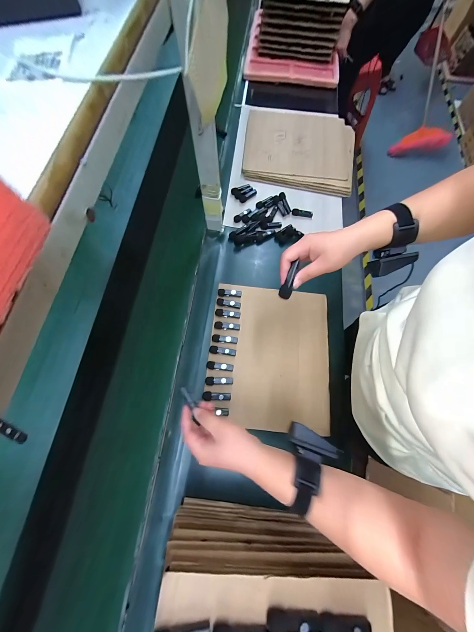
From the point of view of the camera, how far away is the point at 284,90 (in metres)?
0.93

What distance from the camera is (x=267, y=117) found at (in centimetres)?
81.9

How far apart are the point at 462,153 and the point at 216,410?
8.474ft

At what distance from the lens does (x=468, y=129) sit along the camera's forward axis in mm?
1696

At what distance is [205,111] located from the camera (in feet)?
1.28

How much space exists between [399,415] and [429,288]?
18.4 centimetres

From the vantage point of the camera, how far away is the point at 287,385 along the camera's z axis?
0.55m

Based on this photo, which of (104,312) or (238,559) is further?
(104,312)

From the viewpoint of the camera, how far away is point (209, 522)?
1.300 ft

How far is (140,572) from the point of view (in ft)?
1.39

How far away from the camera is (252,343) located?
0.57 metres

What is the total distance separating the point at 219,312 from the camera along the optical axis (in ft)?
1.93

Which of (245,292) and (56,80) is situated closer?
(56,80)

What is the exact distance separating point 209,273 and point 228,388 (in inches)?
13.77

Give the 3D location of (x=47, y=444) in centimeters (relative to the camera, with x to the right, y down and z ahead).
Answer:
(-55.9, 38.0, 66.7)

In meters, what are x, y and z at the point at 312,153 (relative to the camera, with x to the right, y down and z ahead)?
(0.252, -0.545, 0.756)

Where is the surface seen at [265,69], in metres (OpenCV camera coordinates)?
(0.114, -0.998, 0.913)

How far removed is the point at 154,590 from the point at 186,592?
0.853ft

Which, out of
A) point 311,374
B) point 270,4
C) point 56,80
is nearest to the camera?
point 56,80

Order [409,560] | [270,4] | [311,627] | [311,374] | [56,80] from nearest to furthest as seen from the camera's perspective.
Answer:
[56,80]
[409,560]
[311,627]
[311,374]
[270,4]

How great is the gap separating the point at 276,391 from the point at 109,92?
1.805 feet

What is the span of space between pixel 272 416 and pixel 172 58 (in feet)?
2.23

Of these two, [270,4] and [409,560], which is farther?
[270,4]
